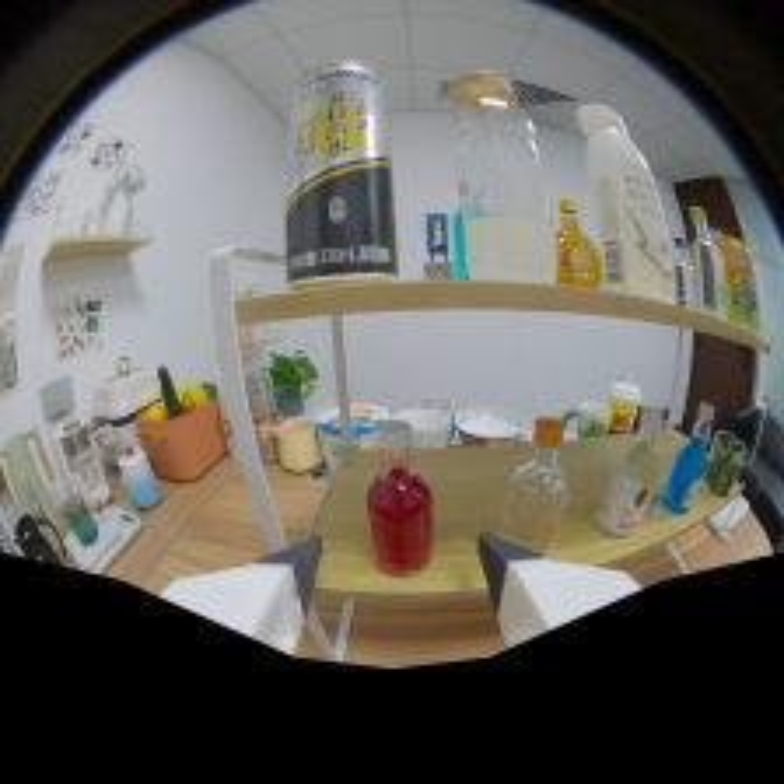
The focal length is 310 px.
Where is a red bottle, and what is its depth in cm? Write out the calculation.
Location: (400, 516)
Endpoints: (369, 498), (432, 498)
Apparent size = 432 - 369 = 63 px
Physical size ~ 3.4 cm
Distance from the camera = focal length * physical size / apparent size = 310 * 3.4 / 63 = 16.7 cm
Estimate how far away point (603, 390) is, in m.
1.92
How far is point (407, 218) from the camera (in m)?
1.70
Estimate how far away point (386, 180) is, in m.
0.12
